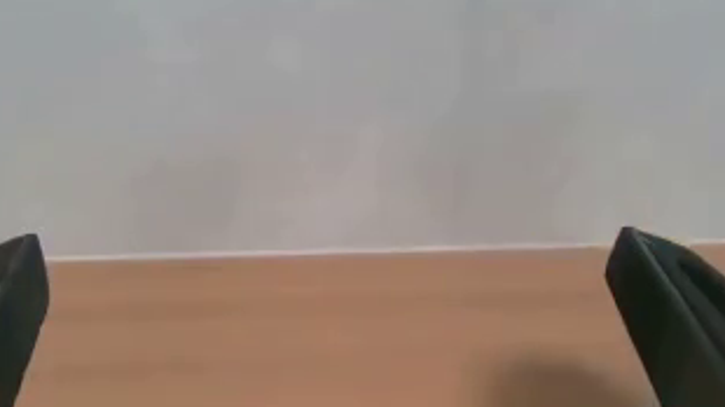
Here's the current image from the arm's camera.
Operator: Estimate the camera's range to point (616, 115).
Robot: 943 mm
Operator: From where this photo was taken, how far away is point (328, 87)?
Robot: 875 mm
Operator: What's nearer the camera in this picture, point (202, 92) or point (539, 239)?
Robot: Point (202, 92)
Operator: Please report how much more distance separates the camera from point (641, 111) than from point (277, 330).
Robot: 154 mm
